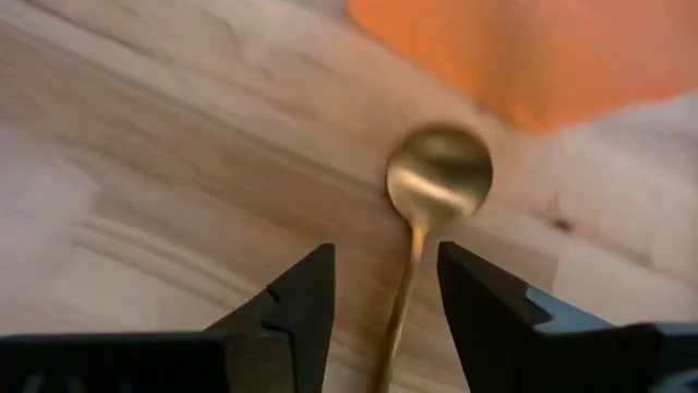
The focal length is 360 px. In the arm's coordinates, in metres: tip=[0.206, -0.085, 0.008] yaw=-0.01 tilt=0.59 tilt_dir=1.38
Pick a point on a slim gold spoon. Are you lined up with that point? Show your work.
Slim gold spoon: pixel (437, 179)
Spot straight below the gripper: (373, 260)
Gap right in the picture ~ 0.026 m
Gap up in the picture ~ 0.033 m
Picture right, in the arm's axes = (cos(yaw), sin(yaw)) = (cos(-0.01), sin(-0.01)) = (1.000, -0.010)
Picture up, in the arm's axes = (-sin(yaw), cos(yaw)) = (0.010, 1.000)
Move = gap right * picture right + gap up * picture up = 0.026 * (1.000, -0.010) + 0.033 * (0.010, 1.000) = (0.026, 0.033) m
Target = tip + move = (0.206, -0.085) + (0.026, 0.033) = (0.232, -0.052) m
Distance to move = sqrt(0.026**2 + 0.033**2) = 0.042 m
Lined up (within 0.02 m)? 0.042 >= 0.02, so no
